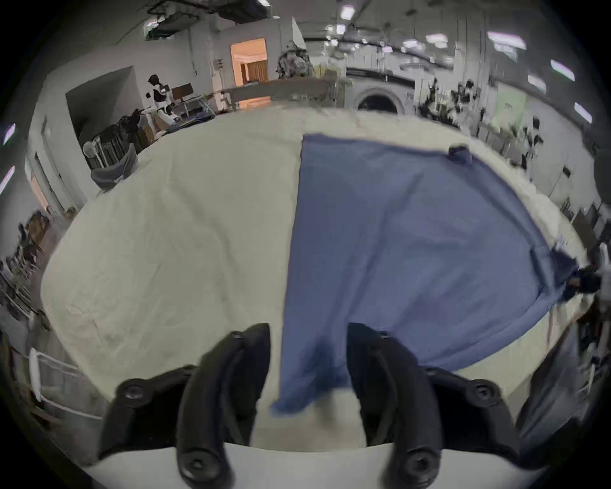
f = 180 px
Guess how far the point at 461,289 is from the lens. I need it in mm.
166 mm
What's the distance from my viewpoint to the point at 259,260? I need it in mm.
198 mm
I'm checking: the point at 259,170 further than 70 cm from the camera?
no
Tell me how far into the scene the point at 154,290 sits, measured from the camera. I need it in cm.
16.6 cm
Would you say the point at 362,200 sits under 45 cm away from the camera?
yes
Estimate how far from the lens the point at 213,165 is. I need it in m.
0.337 m
